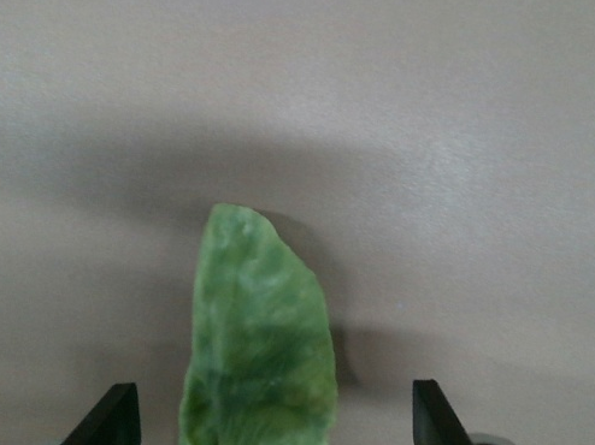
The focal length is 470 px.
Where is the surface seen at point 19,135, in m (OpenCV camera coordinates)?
(-0.105, -0.033, 0.177)

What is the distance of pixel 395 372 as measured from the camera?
18.2 cm

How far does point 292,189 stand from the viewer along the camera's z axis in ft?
0.578

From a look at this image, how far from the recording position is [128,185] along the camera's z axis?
0.584ft

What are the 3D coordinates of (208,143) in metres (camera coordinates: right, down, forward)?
(-0.033, -0.030, 0.176)

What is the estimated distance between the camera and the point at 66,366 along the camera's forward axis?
0.610 ft

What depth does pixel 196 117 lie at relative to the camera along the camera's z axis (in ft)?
0.573

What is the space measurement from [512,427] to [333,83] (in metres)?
0.152

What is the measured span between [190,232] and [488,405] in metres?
0.135

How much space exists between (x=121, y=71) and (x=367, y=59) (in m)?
0.092

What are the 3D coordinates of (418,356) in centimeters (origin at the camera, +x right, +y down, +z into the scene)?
(4.7, 5.2, 18.1)

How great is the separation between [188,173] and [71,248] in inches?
2.14

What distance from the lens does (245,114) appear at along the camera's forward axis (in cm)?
17.4

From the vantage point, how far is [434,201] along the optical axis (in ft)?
0.574

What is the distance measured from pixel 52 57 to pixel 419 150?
0.142 metres

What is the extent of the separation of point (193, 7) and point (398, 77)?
0.262 feet

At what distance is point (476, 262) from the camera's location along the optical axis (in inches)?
6.96

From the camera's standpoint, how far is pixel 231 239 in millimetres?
165
